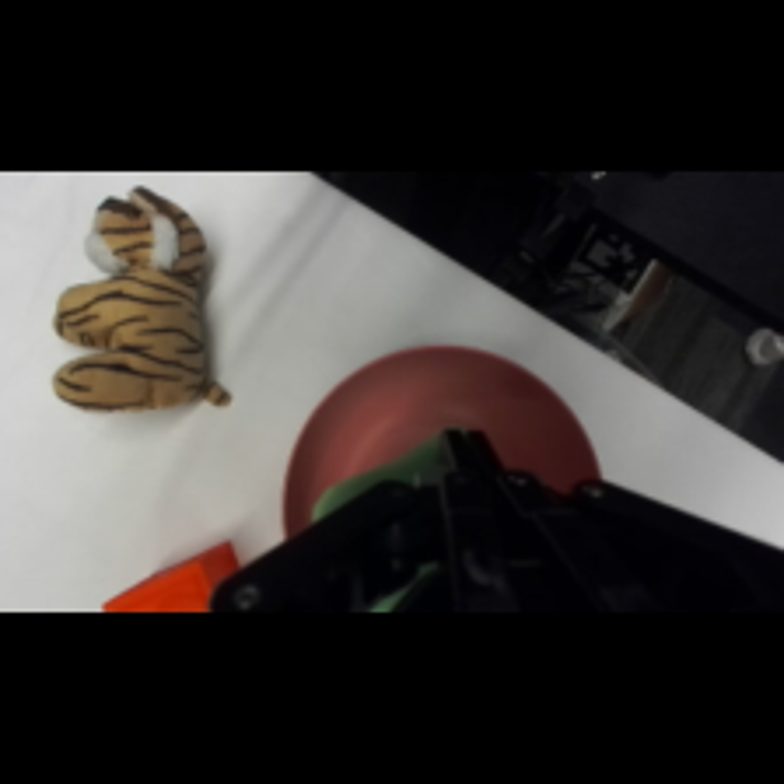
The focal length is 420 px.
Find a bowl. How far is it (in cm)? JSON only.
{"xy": [439, 411], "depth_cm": 27.6}
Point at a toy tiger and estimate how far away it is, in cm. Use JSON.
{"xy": [138, 306], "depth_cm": 23.3}
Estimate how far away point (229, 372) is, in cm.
28.6
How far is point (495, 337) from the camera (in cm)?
29.7
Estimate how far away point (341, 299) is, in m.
0.295
